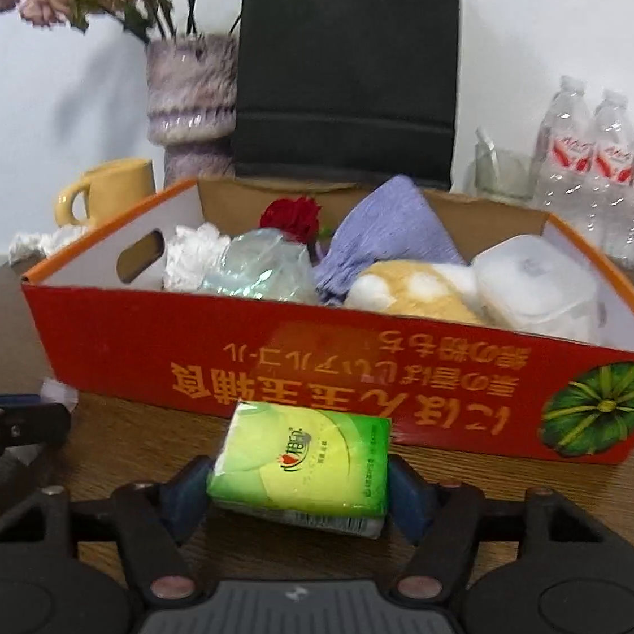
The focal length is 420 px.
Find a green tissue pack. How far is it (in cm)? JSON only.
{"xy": [311, 468], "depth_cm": 13.2}
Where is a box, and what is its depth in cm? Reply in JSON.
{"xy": [452, 386], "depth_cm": 16.2}
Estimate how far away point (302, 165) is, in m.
0.448
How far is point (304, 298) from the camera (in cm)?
23.4
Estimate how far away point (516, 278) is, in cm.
16.2
